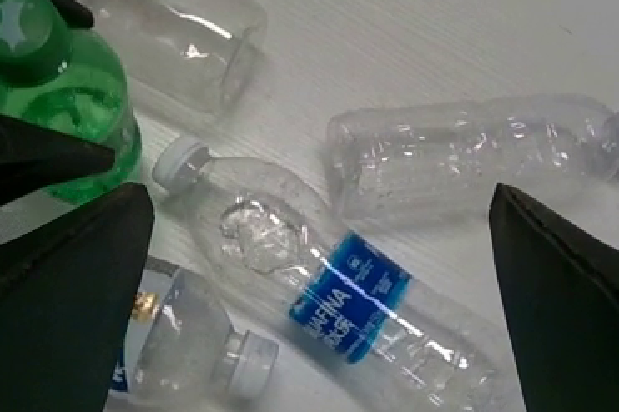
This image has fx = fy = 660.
The green bottle: still ahead of the fingertips after they advance 16 cm in the direction they face? Answer yes or no. Answer: no
For this frame, decide whether the end effector is aligned with the green bottle to within 5 cm. Answer yes or no. Answer: no
